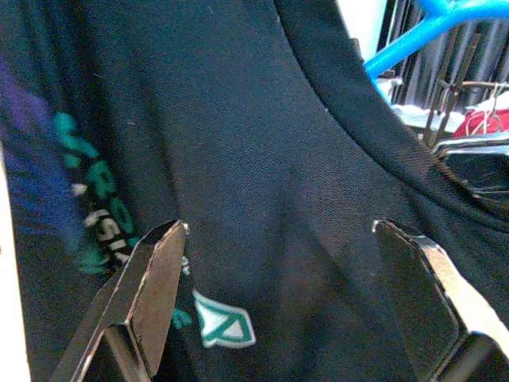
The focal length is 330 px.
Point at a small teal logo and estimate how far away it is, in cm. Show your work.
Location: (223, 326)
Endpoints: (198, 322), (248, 313)
Size in pixels = sqrt((248 - 198)^2 + (322 - 313)^2) = 51 px
Actual size: about 2.5 cm
Depth = focal length * actual size / size in pixels = 330 * 2.5 / 51 = 16.2 cm
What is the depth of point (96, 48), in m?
0.129
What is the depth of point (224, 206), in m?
0.136
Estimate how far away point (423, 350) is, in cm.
7.6
